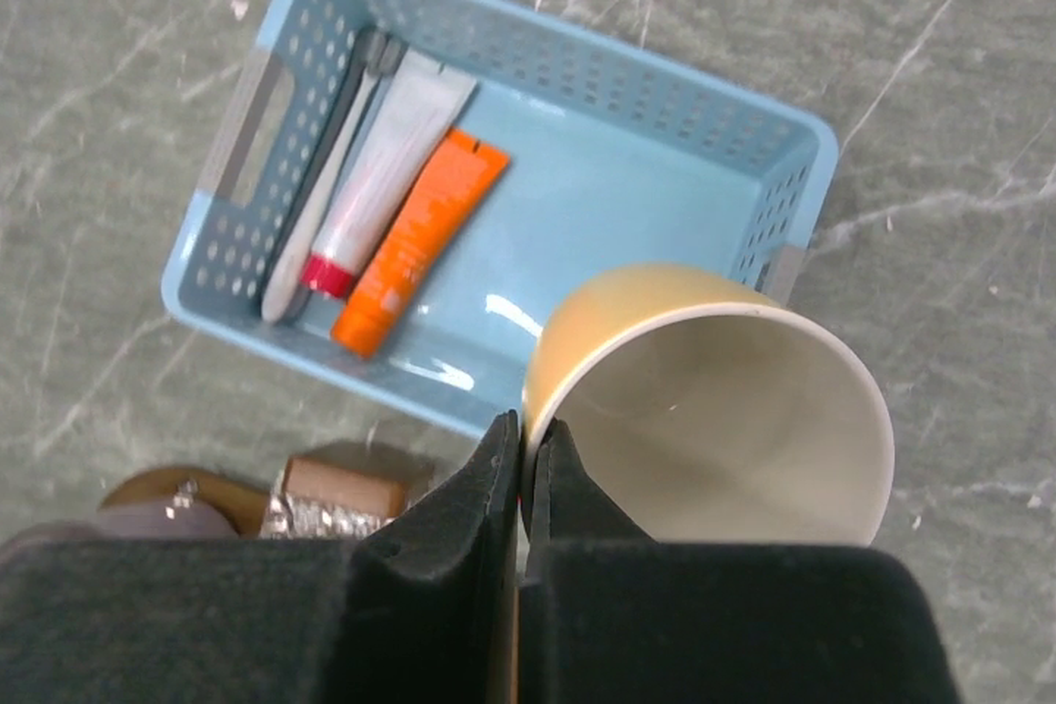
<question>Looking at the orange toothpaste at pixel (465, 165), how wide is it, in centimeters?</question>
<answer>3.2 cm</answer>
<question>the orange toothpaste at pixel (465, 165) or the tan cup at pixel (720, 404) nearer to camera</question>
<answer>the tan cup</answer>
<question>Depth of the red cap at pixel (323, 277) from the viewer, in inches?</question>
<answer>14.7 in</answer>
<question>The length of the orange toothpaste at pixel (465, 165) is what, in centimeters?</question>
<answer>14.9 cm</answer>
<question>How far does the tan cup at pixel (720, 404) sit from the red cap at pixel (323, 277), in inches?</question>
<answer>10.5 in</answer>
